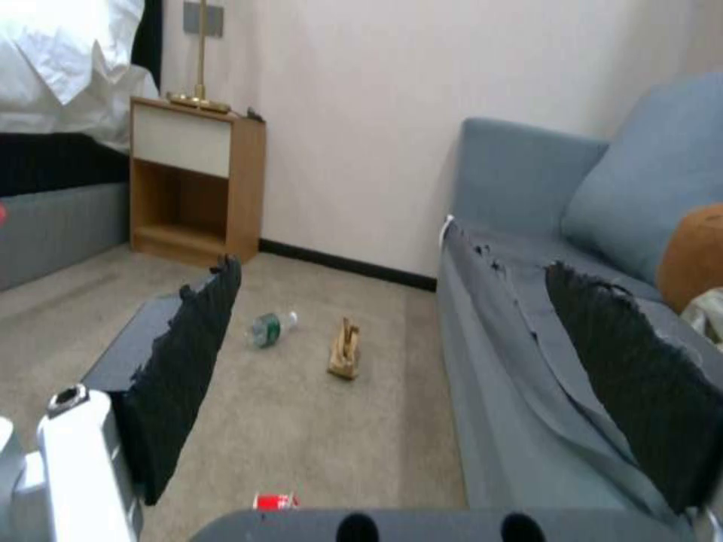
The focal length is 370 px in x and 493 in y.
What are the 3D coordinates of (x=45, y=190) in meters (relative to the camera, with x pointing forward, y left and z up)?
(1.116, 0.968, 0.186)

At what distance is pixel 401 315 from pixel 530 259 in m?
0.621

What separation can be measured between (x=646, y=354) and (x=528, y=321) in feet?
1.504

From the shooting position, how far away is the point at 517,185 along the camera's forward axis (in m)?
1.384

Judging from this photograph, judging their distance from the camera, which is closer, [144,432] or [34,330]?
[144,432]

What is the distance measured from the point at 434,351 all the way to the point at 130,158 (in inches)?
47.49

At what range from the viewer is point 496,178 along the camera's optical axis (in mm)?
1398

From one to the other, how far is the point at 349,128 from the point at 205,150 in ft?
1.944

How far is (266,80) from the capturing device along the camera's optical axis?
5.230 ft

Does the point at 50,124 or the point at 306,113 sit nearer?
the point at 50,124

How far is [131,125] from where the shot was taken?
132.2 centimetres

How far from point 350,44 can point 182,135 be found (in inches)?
28.37

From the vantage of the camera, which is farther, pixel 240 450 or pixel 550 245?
pixel 550 245

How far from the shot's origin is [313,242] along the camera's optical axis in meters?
1.681

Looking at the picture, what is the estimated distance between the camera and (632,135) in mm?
1133

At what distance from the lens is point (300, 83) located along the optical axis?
1.579 meters

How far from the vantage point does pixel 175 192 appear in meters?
1.630

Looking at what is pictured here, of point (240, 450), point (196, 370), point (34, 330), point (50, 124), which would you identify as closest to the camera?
point (196, 370)

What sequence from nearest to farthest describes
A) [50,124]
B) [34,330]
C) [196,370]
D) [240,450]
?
[196,370]
[240,450]
[34,330]
[50,124]

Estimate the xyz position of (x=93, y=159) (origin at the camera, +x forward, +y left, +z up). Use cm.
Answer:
(127.4, 94.1, 29.4)

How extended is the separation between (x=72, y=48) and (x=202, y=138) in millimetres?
385

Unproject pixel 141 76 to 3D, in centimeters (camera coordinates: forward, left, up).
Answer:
(148.6, 90.1, 59.7)

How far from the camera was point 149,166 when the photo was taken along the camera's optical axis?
1439mm
